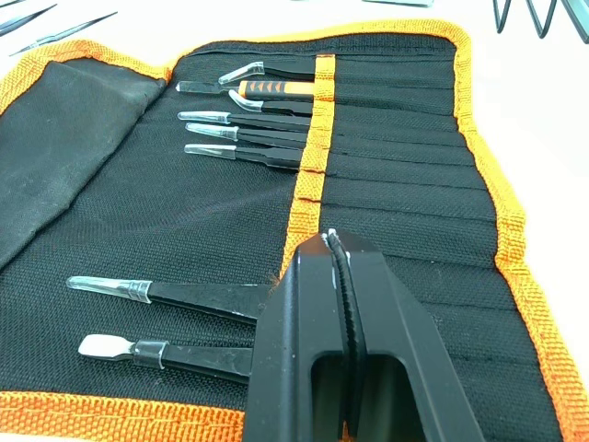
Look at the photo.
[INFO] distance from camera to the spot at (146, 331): 0.105 m
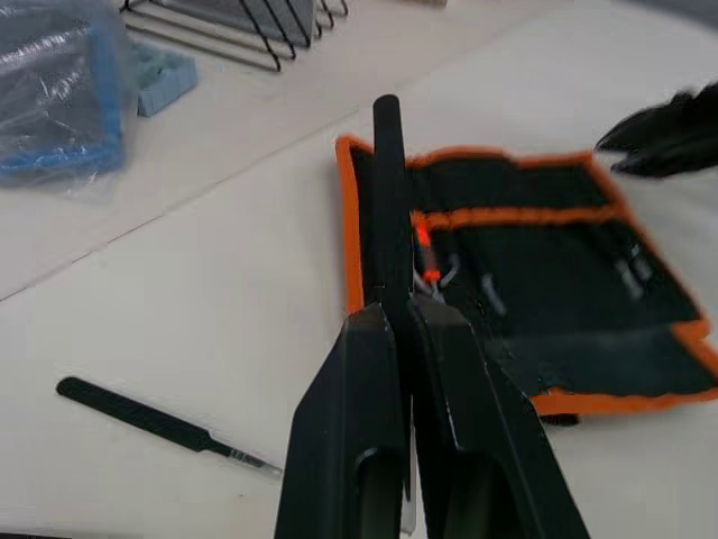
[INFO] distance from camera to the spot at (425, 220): 0.295 m
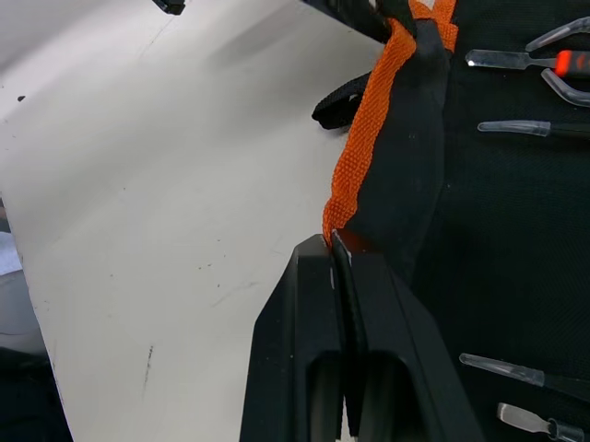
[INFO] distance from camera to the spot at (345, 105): 0.159 m
